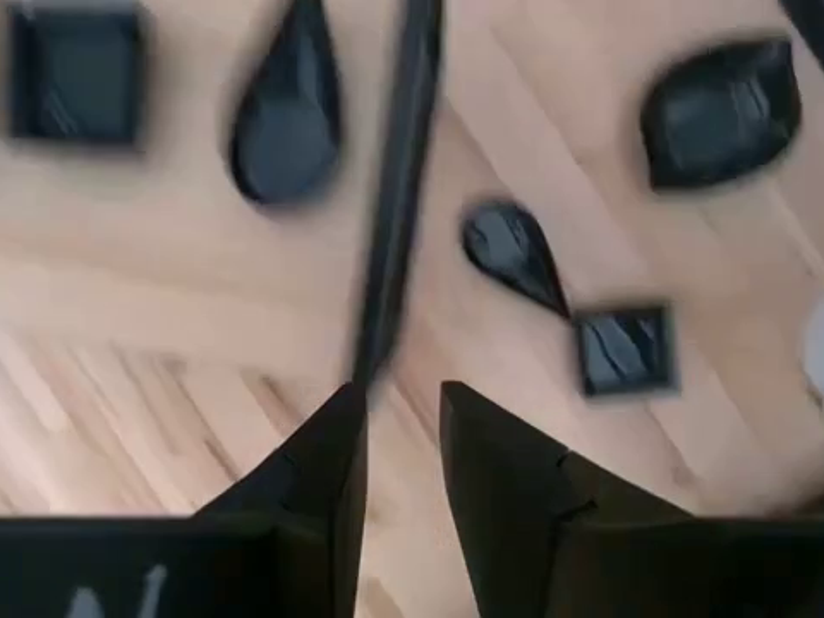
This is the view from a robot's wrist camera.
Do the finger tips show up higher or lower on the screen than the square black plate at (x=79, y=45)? lower
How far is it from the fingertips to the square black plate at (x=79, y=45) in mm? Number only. 223
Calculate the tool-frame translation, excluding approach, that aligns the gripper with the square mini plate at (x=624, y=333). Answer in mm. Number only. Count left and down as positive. -164, 80
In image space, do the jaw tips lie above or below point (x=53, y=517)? above
